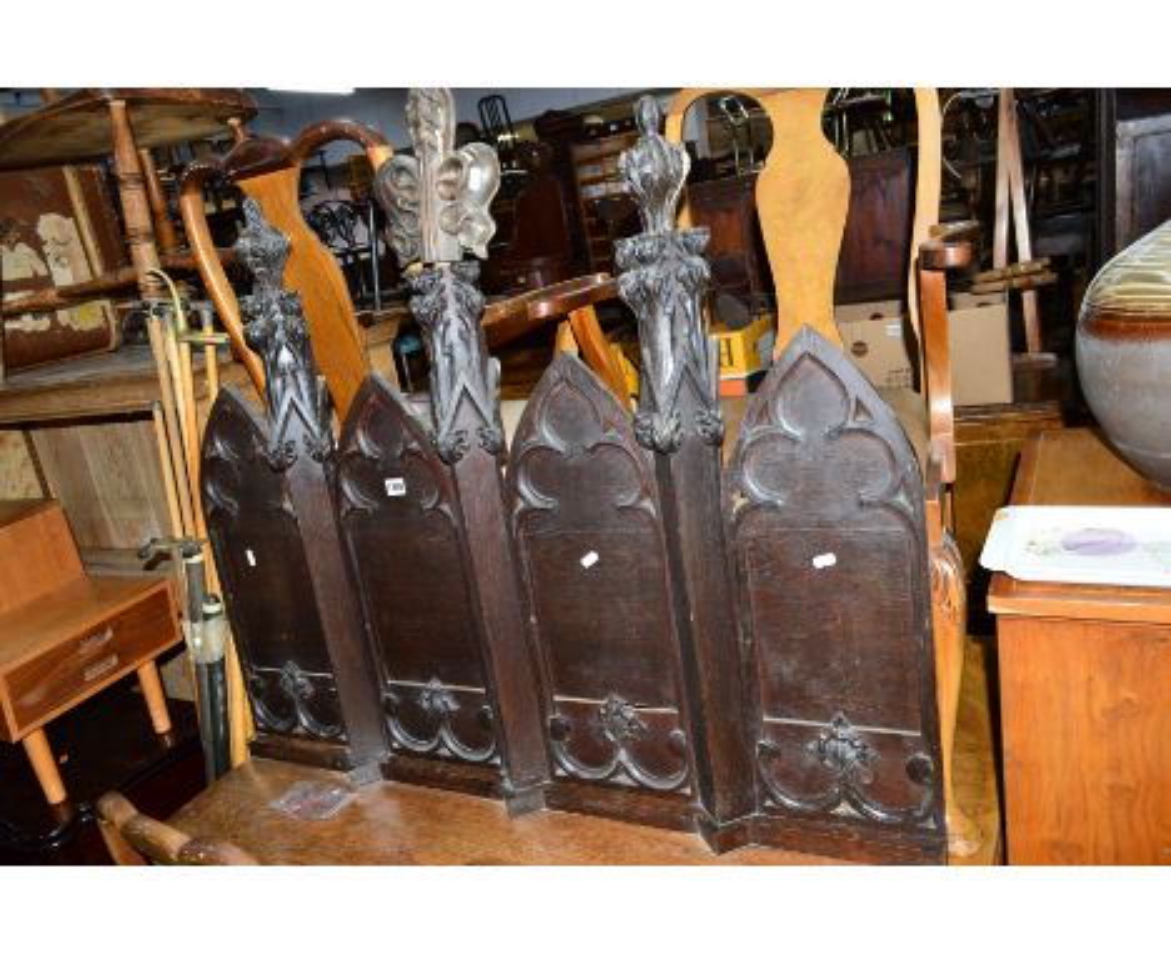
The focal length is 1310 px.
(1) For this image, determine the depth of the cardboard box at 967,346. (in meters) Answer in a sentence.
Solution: The distance from the camera to the cardboard box at 967,346 is 2.7 m.
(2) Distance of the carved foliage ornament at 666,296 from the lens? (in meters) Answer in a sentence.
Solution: The distance from the camera to the carved foliage ornament at 666,296 is 1.5 m.
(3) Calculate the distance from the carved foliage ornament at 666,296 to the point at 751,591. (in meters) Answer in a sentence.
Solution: The distance from the carved foliage ornament at 666,296 to the point at 751,591 is 0.4 m.
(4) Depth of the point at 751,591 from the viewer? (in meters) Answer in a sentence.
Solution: In camera coordinates, the point at 751,591 has a depth of 1.6 m.
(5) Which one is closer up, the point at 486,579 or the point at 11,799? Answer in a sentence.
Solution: Comparing the point at 486,579 and the point at 11,799, the smaller distance from the camera belongs to the point at 486,579.
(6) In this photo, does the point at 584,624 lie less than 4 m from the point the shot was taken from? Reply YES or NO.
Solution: YES
